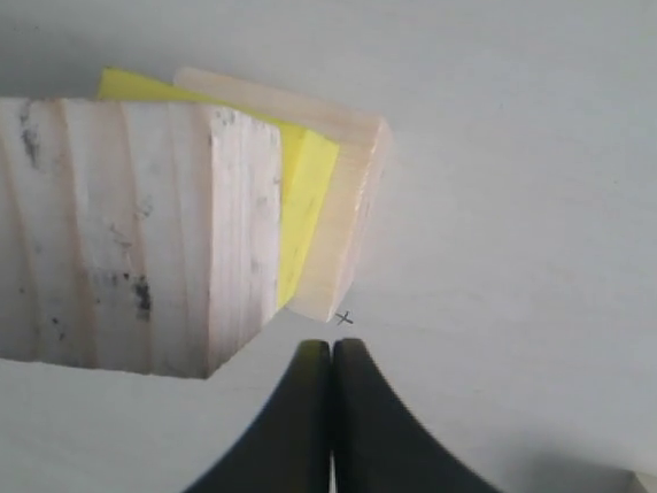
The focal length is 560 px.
Input: Pick the farther one: pixel (429, 479) or pixel (554, 41).
A: pixel (554, 41)
B: pixel (429, 479)
Output: A
Input: Is pixel (245, 298) nearer the camera than pixel (160, 487) is?
A: Yes
B: No
Output: A
Input: Tell me the distance from the viewpoint to pixel (627, 1).
A: 134 millimetres
B: 262 millimetres
Output: B
Input: Say which is nearer to the lens: pixel (45, 179) or pixel (434, 131).
A: pixel (434, 131)
B: pixel (45, 179)
Output: B
Input: Judging from the image, how far is pixel (245, 298) from pixel (160, 487)?
A: 115 millimetres
B: 251 millimetres
Output: B
